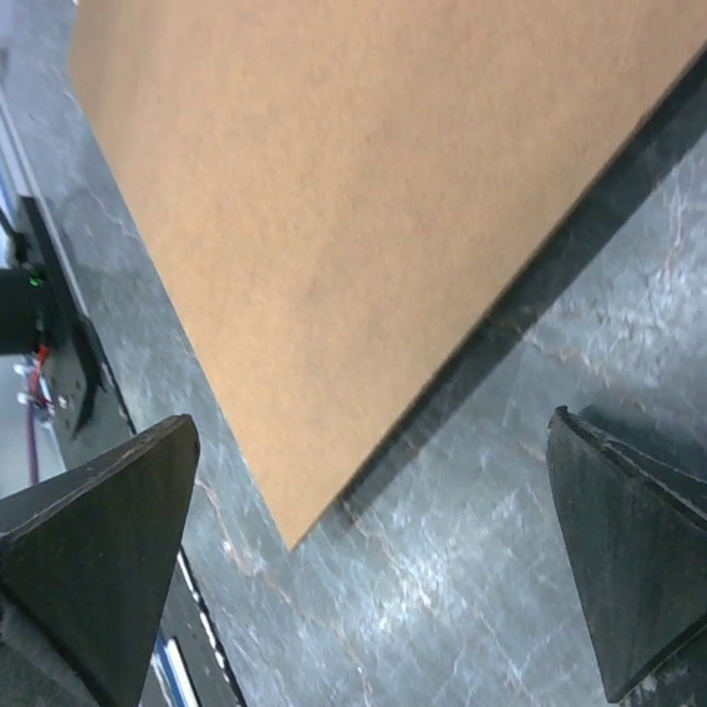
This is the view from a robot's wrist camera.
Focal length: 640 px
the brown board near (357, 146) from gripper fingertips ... 86 millimetres
